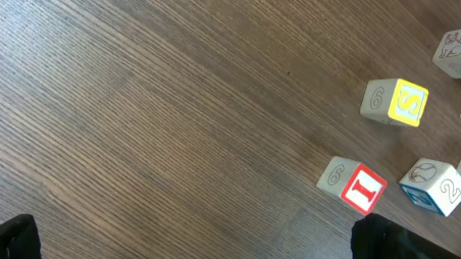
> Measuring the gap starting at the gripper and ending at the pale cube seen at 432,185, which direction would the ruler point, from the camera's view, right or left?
right
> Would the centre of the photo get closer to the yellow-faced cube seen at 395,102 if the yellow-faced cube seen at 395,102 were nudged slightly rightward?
no
